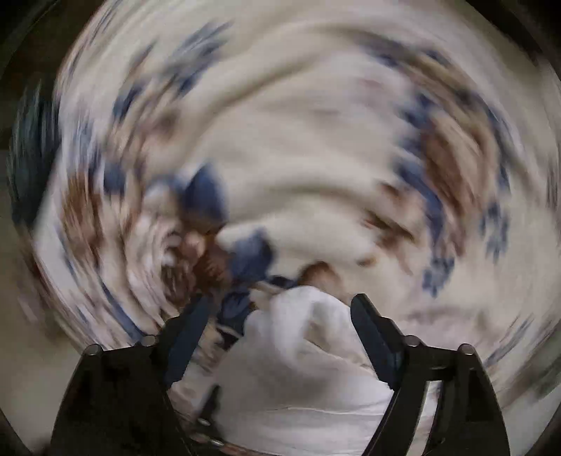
Input: How far does the camera sit from the flowered blanket at [315, 140]? (in m) Just the number.
Output: 0.161
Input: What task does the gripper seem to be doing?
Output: Picking up or handling white cloth
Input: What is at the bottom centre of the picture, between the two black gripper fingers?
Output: A bunched-up piece of white fabric
Input: How far does the camera sit from the surface at [245, 65]? (in m) Just the number.
Output: 0.148
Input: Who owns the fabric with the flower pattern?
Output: Can't tell from the photo
Input: Measure how far the surface at [150, 78] and the flowered blanket at [315, 140] are from each other. (in m) Just the number.
Output: 0.193
